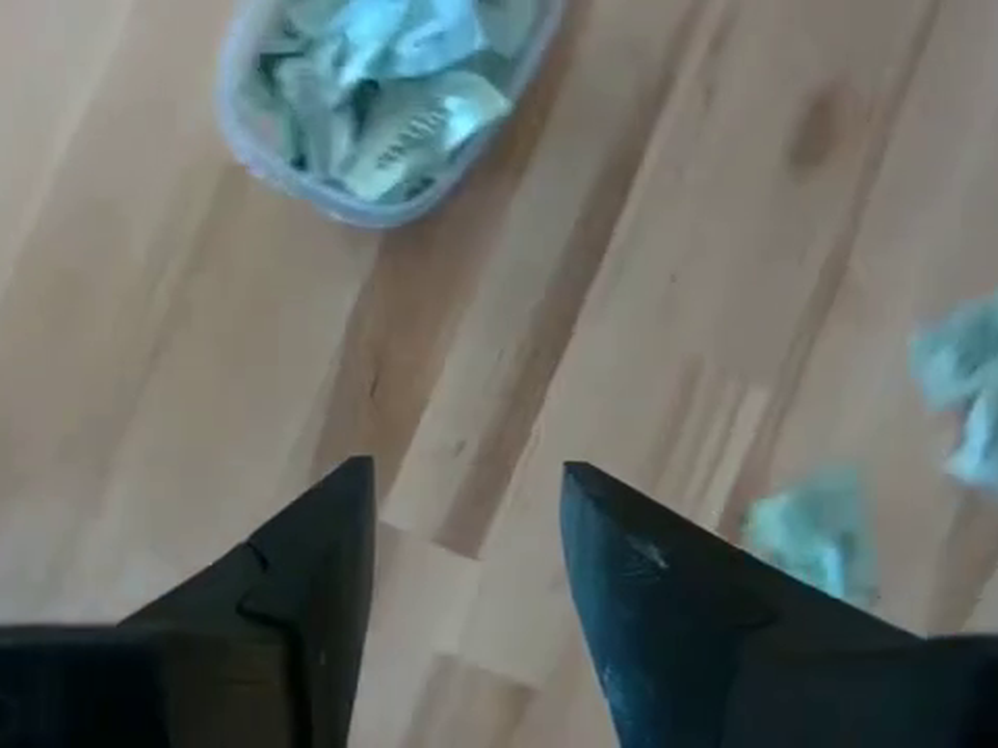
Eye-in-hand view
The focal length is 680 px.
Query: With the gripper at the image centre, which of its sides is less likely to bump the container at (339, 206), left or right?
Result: Right
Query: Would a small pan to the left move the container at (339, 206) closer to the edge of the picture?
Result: No
